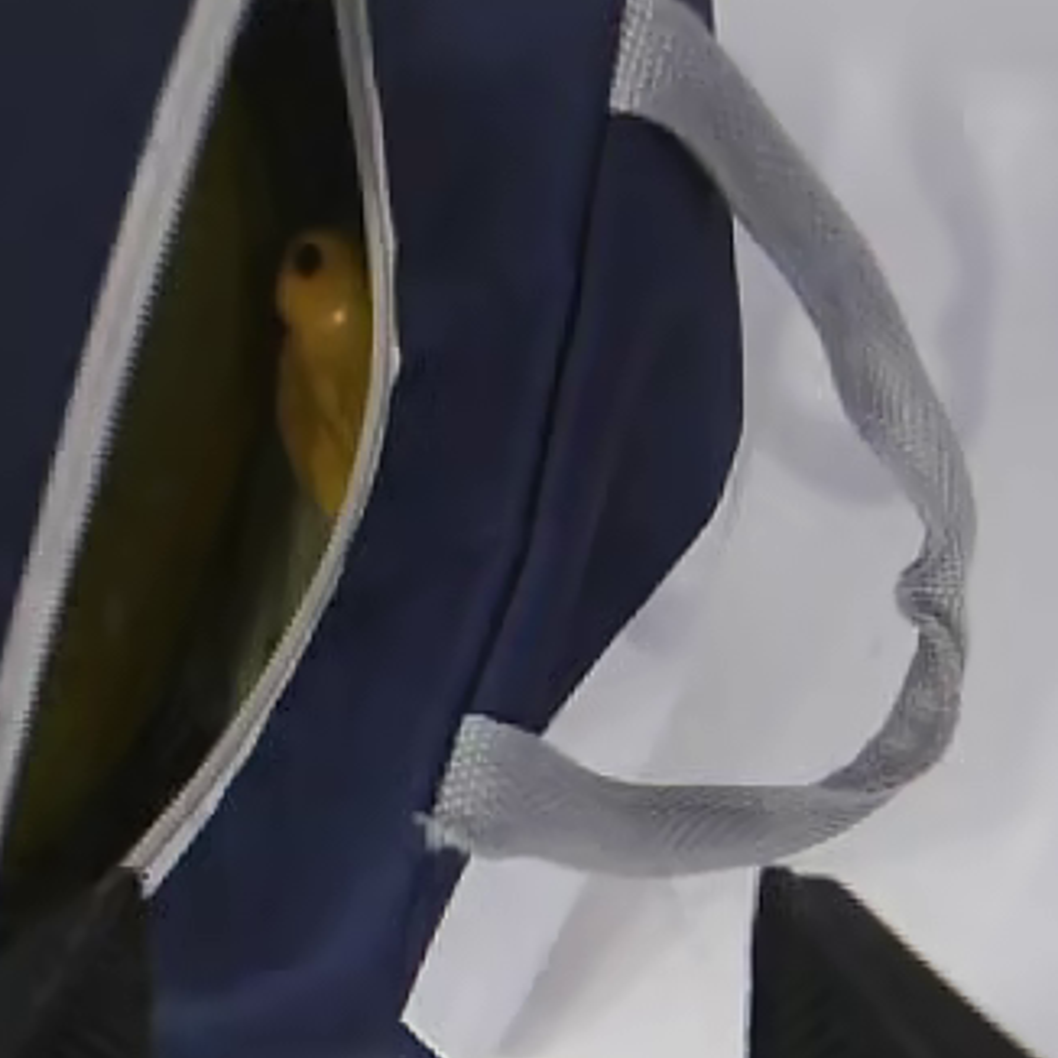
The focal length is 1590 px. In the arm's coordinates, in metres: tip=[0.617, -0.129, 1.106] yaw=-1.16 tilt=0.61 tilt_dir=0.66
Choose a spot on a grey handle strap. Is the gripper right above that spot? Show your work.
Grey handle strap: at (514, 793)
Going straight down, the gripper lands at: (615, 927)
Offset right in the image ≈ -0.004 m
Offset up in the image ≈ 0.021 m
Image right, in the arm's axes = (cos(yaw), sin(yaw)) = (cos(-1.16), sin(-1.16)) = (0.399, -0.917)
Image up, in the arm's axes = (-sin(yaw), cos(yaw)) = (0.917, 0.399)
Move = offset right × image right + offset up × image up = -0.004 × (0.399, -0.917) + 0.021 × (0.917, 0.399) = (0.018, 0.012) m
Target = tip + move = (0.617, -0.129) + (0.018, 0.012) = (0.635, -0.117) m
Length of the move = √(0.018² + 0.012²) = 0.022 m
Lined up (within 0.02 m)? 0.022 ≥ 0.02, so no
